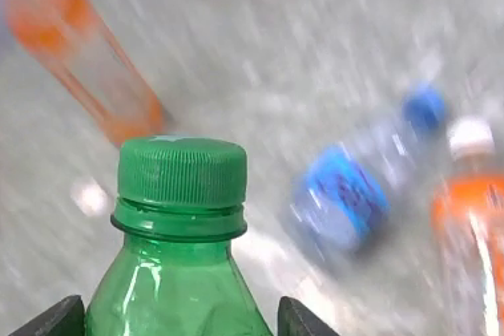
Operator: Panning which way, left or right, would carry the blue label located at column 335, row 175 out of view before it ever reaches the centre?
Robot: Left.
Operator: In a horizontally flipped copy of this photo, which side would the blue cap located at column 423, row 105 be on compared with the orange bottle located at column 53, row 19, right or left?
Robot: Left.
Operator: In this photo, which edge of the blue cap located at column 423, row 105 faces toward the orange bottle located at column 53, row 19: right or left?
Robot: Left.
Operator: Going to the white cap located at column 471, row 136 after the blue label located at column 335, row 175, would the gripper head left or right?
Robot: Right.
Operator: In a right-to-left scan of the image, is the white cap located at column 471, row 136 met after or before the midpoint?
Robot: Before.
